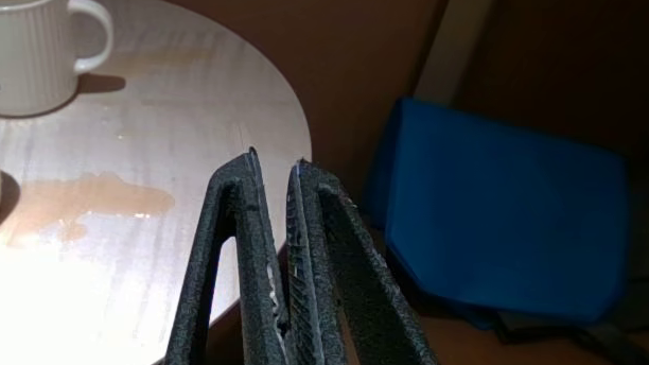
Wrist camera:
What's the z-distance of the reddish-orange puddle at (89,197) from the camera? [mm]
461mm
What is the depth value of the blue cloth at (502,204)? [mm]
859mm
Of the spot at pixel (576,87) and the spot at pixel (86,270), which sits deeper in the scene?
the spot at pixel (576,87)
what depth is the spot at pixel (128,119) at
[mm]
549mm
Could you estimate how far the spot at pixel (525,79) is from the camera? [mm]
913mm
